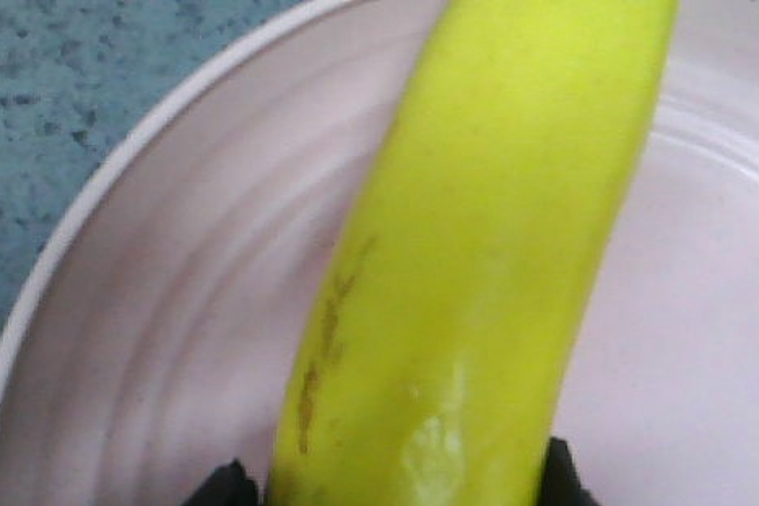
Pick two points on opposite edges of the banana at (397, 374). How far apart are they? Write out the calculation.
Physical size ≈ 3.8 cm
Endpoints: (297, 355), (554, 406)
Size in the image = √((554 − 297)² + (406 − 355)²) = 262 px
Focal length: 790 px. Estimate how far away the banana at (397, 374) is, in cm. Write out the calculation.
Depth = focal length × physical size / size in the image = 790 × 3.8 / 262 = 11.5 cm
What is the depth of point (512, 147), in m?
0.118
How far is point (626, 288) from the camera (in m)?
0.153
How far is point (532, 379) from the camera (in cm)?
11.4
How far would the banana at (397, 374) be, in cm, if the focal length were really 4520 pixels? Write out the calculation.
Depth = focal length × physical size / size in the image = 4520 × 3.8 / 262 = 65.6 cm
